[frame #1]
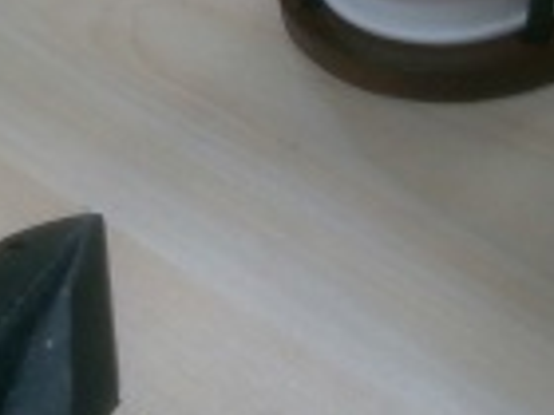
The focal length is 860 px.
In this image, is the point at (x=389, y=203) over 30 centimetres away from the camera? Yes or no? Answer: no
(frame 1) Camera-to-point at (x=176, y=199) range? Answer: about 22.6 centimetres
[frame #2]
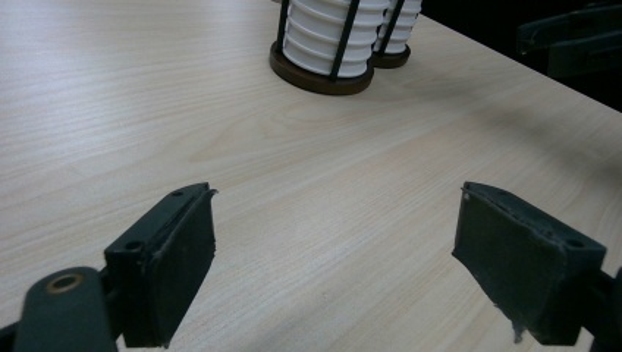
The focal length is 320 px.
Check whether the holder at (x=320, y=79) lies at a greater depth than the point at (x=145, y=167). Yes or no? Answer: yes
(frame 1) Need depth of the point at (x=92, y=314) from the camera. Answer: about 9.1 centimetres
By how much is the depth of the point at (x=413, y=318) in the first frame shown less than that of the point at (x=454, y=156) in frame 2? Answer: 7.4 centimetres
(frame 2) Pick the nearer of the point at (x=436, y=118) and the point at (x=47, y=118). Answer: the point at (x=47, y=118)
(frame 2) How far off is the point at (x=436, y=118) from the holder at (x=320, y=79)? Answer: about 11.8 centimetres
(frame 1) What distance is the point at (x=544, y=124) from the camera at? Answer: about 21.8 centimetres
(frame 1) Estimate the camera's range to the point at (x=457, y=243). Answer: about 19.9 centimetres
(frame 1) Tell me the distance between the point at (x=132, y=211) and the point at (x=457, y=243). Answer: about 8.4 centimetres
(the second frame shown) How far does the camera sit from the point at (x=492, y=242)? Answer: about 8.4 centimetres
